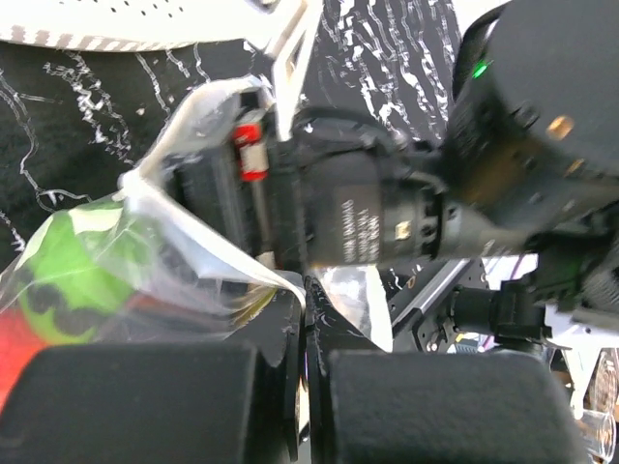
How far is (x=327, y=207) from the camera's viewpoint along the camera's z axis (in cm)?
15.3

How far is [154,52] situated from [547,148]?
297 millimetres

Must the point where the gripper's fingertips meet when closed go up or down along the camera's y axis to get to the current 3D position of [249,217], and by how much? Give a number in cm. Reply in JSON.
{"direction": "up", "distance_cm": 2.6}

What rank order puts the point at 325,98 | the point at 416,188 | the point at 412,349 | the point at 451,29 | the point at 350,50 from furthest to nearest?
the point at 451,29 → the point at 412,349 → the point at 350,50 → the point at 325,98 → the point at 416,188

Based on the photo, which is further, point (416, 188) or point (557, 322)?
point (557, 322)

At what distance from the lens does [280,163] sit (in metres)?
0.13

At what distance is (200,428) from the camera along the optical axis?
0.099 ft

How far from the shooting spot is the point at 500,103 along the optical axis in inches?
3.78

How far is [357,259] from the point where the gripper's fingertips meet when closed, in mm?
27

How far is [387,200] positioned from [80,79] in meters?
0.24

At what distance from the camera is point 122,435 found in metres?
0.03

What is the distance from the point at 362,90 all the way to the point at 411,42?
0.459ft

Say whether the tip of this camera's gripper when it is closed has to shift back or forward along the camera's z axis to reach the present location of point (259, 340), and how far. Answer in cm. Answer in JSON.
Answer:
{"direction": "back", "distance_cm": 6.4}

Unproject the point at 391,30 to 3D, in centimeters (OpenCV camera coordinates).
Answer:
(10.4, -26.7, 48.7)

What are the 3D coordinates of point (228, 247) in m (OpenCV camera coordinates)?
(-0.027, 0.004, 0.123)

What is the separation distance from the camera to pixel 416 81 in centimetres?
51.8

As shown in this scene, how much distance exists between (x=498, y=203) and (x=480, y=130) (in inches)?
1.02

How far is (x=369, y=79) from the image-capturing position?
0.46 metres

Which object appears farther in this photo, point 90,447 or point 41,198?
point 41,198

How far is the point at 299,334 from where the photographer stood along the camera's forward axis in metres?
0.09

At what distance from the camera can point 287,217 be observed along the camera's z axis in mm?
143

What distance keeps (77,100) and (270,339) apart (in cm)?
25.8

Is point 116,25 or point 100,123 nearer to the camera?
point 116,25

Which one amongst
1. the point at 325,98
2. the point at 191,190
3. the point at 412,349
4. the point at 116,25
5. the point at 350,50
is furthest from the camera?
the point at 412,349

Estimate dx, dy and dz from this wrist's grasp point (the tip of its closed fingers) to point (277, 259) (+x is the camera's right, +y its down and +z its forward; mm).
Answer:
(-12, -10, 2)

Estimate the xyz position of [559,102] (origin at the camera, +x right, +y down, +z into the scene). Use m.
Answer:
(0.061, -0.032, 0.091)
